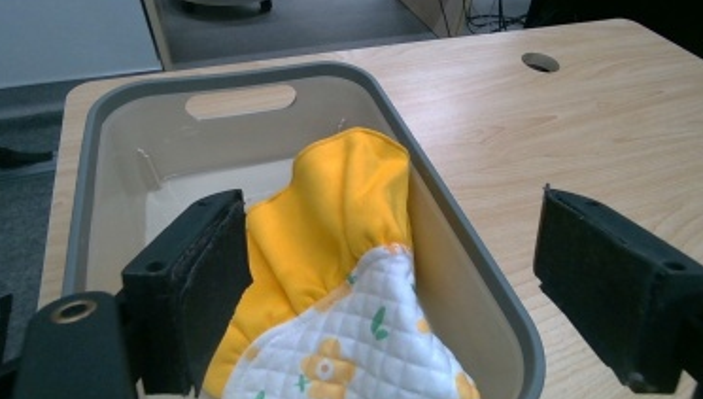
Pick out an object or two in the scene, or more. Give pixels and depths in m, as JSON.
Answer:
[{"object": "grey bin", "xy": [463, 277], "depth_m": 0.223}]

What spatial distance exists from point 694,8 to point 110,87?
3.899ft

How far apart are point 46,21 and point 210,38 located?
0.571m

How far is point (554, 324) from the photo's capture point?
0.923 ft

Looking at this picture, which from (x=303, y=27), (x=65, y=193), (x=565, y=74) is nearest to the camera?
(x=65, y=193)

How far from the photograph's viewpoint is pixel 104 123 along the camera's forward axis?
263 millimetres

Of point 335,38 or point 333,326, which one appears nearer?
point 333,326

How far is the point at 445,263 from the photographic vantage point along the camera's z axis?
23.9 cm

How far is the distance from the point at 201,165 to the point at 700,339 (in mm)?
330

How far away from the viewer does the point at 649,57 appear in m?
0.563

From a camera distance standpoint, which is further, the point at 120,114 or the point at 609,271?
the point at 120,114

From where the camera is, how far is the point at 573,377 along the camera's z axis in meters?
0.258

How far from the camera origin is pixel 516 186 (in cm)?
36.8

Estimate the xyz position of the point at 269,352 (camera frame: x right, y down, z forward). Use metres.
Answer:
(-0.043, 0.080, 0.216)

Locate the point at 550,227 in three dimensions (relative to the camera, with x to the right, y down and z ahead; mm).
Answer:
(45, 6, 92)

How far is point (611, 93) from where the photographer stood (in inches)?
19.28

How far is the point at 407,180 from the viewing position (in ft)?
0.817

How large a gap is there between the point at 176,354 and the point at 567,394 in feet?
0.859
